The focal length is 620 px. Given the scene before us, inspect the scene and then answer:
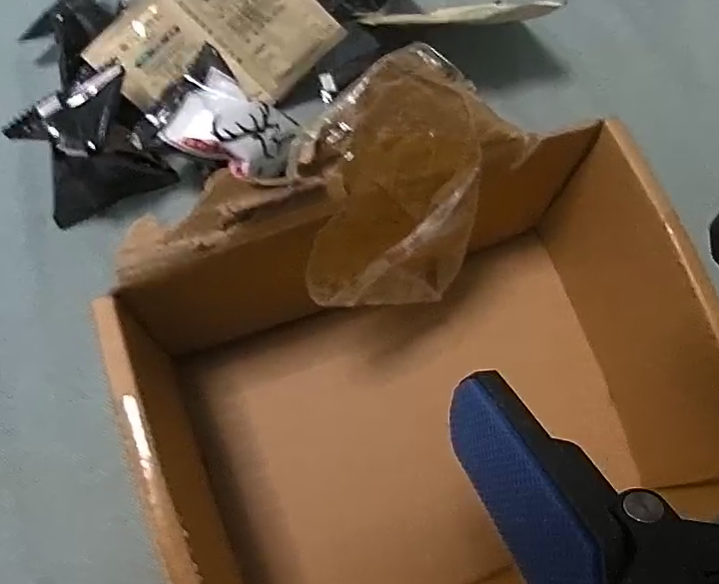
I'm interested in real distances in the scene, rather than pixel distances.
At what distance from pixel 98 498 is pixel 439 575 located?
13.0 centimetres

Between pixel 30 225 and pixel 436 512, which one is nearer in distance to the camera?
pixel 436 512

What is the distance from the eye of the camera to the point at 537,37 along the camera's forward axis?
0.304 metres

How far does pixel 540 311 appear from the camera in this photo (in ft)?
0.819

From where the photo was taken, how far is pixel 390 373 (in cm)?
23.8

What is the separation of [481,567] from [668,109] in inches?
9.31

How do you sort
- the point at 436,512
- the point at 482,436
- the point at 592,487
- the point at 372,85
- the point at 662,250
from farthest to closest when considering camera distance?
the point at 436,512 → the point at 662,250 → the point at 372,85 → the point at 482,436 → the point at 592,487

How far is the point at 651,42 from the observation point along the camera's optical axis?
307 mm

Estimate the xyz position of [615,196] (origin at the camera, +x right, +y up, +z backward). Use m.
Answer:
(0.092, 0.030, -0.203)

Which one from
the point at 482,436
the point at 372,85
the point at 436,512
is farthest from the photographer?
the point at 436,512

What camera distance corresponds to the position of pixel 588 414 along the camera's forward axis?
0.234 m

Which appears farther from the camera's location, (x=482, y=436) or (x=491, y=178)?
(x=491, y=178)

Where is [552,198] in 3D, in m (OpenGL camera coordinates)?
(0.078, 0.034, -0.237)

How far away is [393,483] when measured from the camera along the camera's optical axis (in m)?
0.223

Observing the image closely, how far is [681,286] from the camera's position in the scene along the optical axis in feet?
0.601

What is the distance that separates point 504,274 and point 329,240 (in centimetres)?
10.5

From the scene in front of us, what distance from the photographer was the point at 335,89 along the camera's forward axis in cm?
25.6

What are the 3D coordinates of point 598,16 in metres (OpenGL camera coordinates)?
(0.146, 0.148, -0.313)

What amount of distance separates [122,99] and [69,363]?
4.66 inches

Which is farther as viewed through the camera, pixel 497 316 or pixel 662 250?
pixel 497 316

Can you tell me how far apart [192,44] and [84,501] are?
20.0cm

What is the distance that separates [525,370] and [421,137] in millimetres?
112

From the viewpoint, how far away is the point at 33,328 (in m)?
0.231
